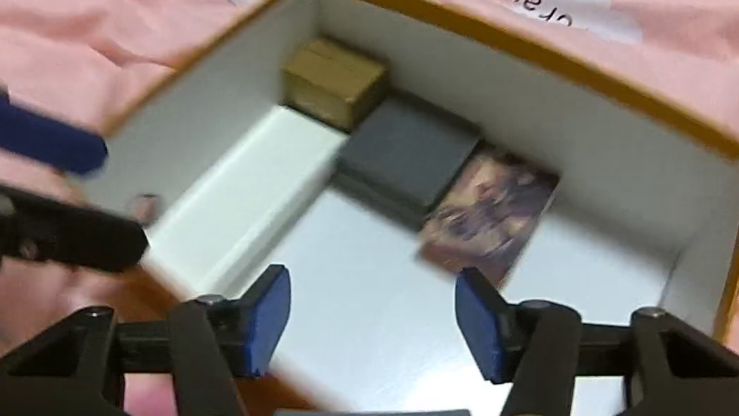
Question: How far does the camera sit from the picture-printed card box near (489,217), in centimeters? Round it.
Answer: 32

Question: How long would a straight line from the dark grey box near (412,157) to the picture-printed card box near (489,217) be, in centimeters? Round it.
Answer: 6

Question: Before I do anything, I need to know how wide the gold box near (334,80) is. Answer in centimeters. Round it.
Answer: 7

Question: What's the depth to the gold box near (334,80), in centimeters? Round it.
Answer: 34

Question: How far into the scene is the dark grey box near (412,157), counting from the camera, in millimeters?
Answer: 335

